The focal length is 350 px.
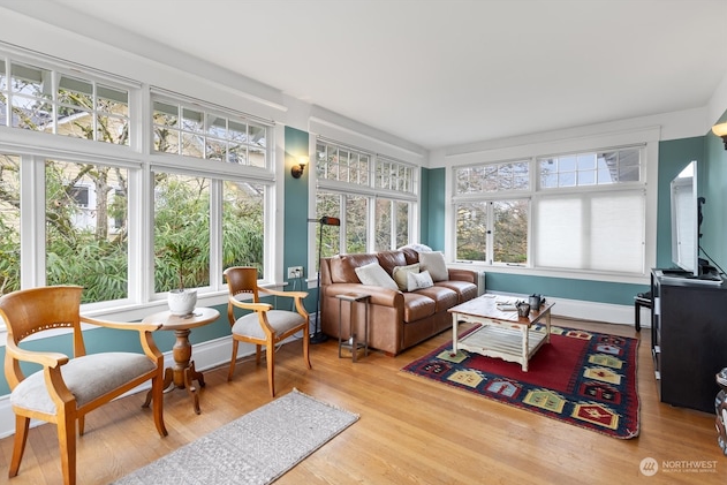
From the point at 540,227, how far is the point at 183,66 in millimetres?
4836

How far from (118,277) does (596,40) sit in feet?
13.4

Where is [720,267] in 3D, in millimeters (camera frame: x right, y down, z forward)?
(3284, 232, 3222)

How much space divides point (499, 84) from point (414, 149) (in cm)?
243

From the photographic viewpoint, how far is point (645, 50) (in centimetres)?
275

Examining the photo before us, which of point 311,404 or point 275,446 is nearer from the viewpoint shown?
point 275,446

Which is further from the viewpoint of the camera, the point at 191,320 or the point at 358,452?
the point at 191,320

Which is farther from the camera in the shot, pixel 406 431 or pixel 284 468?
pixel 406 431

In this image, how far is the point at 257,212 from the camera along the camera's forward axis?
12.0ft

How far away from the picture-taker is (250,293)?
327 cm

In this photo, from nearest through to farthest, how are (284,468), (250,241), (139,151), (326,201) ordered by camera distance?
(284,468) < (139,151) < (250,241) < (326,201)

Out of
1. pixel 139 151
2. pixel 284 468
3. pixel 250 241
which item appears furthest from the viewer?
pixel 250 241

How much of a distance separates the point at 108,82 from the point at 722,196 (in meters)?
5.35

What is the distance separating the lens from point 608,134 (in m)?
4.57

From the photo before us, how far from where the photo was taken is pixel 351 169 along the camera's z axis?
4.81 metres

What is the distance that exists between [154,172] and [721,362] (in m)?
4.29

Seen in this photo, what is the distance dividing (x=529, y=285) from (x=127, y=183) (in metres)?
5.10

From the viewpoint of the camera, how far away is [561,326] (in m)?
4.41

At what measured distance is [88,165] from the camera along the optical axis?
255 cm

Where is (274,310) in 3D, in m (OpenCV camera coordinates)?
(-0.85, 0.65, 3.35)

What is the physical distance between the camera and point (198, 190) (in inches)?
125

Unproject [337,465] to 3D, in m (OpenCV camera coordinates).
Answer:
(-0.14, 1.18, 1.84)

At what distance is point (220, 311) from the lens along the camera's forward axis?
10.7ft
